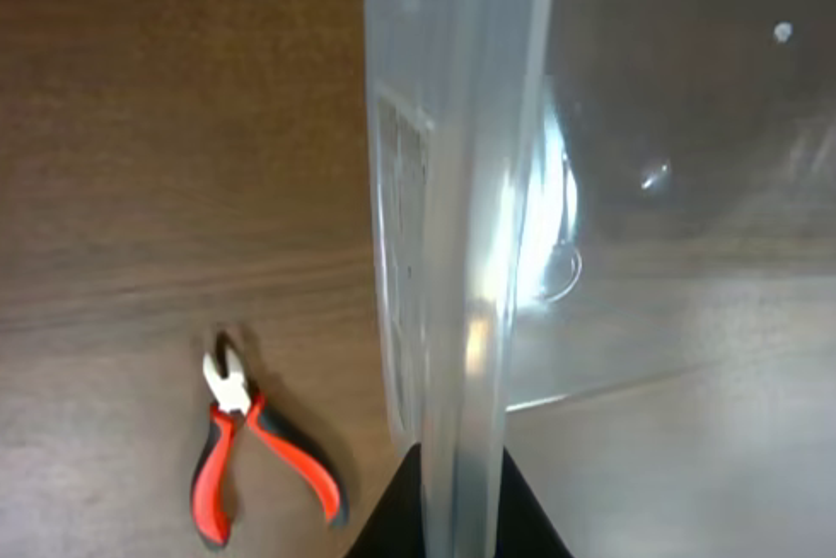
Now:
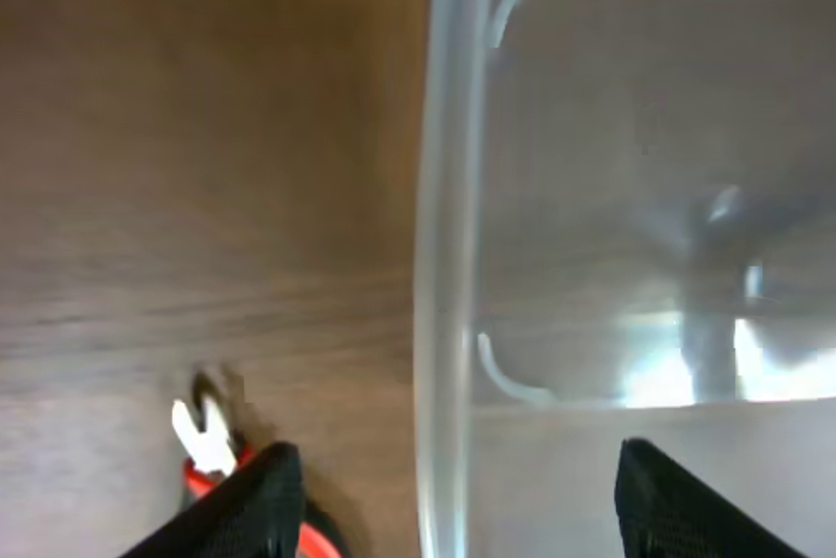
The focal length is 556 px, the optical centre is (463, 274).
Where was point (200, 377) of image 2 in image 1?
[222, 336]
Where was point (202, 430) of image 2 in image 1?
[224, 378]
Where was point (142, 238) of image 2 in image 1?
[178, 226]
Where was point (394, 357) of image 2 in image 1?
[372, 316]
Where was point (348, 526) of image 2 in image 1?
[341, 460]
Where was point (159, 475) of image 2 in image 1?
[189, 415]
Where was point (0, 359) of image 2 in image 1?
[70, 324]
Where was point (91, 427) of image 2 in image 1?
[137, 378]
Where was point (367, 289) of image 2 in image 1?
[349, 262]
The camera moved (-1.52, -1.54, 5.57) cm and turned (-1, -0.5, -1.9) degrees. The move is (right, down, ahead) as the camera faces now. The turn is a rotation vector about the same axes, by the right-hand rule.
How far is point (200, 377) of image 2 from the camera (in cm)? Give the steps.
Same point in image 1: (222, 336)
Lens distortion: small
Without the rotation = (222, 336) rotated by (1, 0.5, 1.9) degrees = (226, 318)
Parallax in y = 318 - 377 = -59 px
Pixels from centre = 318 - 274 = 44 px
Depth = (focal length * move down - pixels from centre * move ahead) / parallax = (556 * (-1.54) - 44 * 5.57) / (-59) = (-856.24 - 245.08) / (-59) = -1101.32 / (-59) = 18.7 cm
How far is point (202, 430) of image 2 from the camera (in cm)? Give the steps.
Same point in image 1: (224, 378)
Lens distortion: small
Without the rotation = (224, 378) rotated by (1, 0.5, 1.9) degrees = (227, 360)
Parallax in y = 360 - 430 = -70 px
Pixels from centre = 360 - 274 = 86 px
Depth = (focal length * move down - pixels from centre * move ahead) / parallax = (556 * (-1.54) - 86 * 5.57) / (-70) = (-856.24 - 479.02) / (-70) = -1335.26 / (-70) = 19.1 cm
